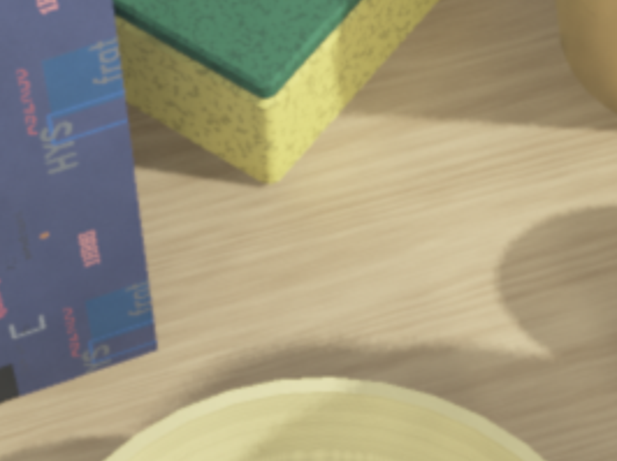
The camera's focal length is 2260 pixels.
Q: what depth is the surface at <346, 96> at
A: It's about 52.6 cm away.
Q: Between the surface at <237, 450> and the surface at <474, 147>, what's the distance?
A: I get 10.8 cm.
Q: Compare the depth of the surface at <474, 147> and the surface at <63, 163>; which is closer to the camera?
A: It's the surface at <63, 163>.
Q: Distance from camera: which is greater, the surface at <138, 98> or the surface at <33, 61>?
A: Farther: the surface at <138, 98>
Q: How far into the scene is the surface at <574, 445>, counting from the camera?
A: The camera is 48.2 cm from the surface at <574, 445>.
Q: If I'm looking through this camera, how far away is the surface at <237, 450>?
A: 45.5 cm from the camera.
